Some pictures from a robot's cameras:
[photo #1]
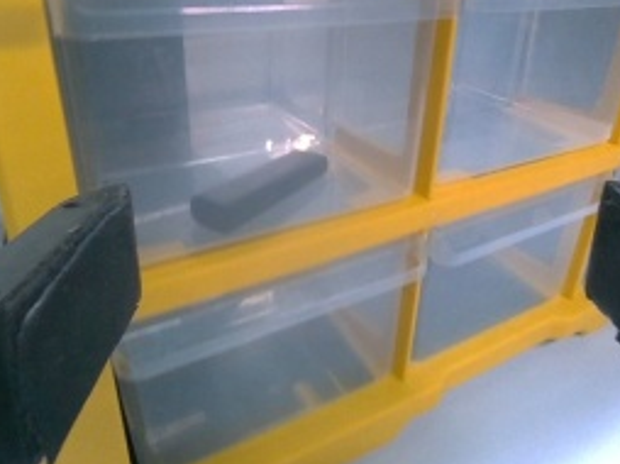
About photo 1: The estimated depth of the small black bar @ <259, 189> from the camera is 16.4 centimeters.
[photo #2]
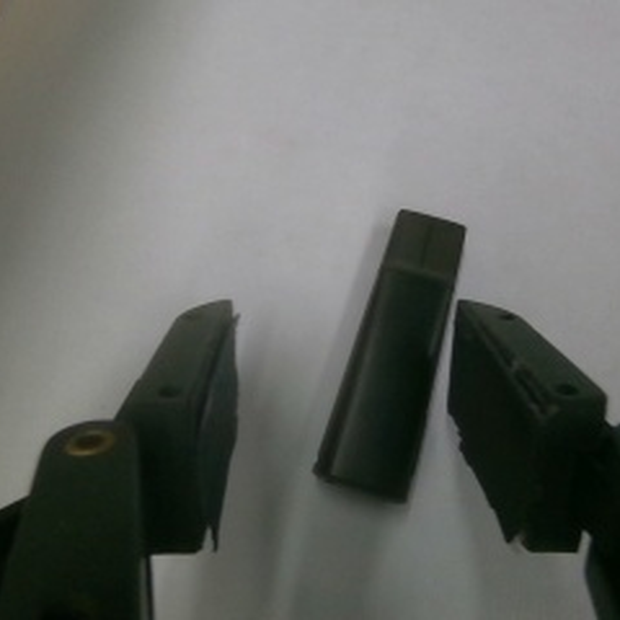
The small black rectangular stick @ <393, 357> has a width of 1.7 centimeters.
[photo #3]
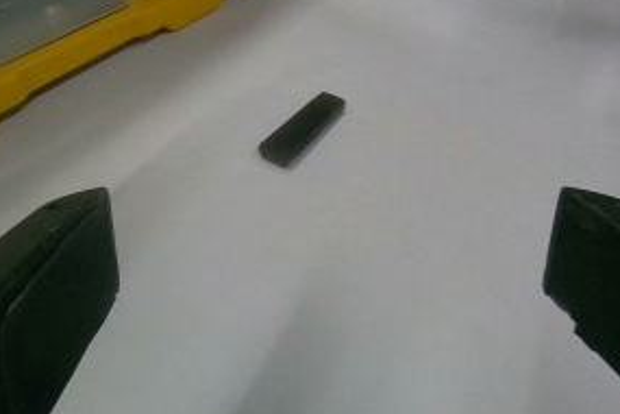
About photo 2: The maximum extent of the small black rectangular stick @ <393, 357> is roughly 6.1 centimeters.
